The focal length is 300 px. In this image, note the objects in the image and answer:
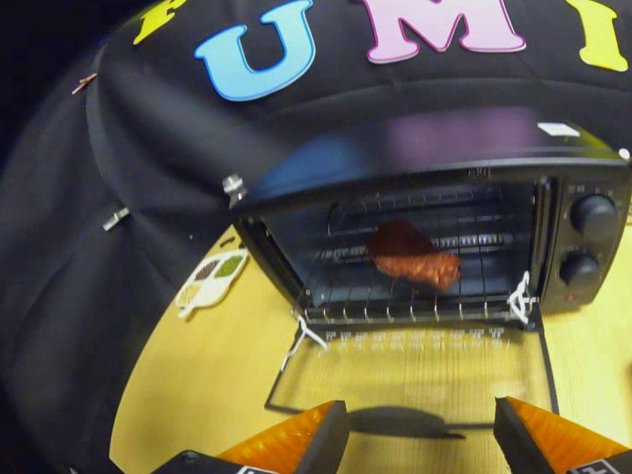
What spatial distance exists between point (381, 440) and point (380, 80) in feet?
2.324

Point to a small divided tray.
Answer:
(214, 281)

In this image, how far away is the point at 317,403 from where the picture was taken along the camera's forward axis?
0.259 m

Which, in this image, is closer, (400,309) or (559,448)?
(559,448)

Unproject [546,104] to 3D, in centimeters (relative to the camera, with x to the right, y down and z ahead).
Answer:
(45.9, -37.8, 46.3)

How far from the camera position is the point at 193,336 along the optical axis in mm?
459

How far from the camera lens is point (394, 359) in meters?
0.265

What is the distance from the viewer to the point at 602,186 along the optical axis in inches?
5.13

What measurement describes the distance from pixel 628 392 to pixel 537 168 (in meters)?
0.234

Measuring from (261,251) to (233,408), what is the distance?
217 mm

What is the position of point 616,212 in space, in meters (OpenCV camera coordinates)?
(0.200, -0.033, 0.130)

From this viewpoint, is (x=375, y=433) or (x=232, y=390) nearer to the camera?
(x=375, y=433)

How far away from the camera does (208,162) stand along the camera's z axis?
0.766 metres

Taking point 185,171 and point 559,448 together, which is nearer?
point 559,448

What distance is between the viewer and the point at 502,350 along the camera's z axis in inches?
8.48

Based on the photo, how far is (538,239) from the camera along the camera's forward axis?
0.183 meters

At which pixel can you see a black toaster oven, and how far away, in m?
(454, 219), 0.359 m

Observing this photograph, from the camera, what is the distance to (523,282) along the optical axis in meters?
0.209

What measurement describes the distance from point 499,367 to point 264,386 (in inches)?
10.19
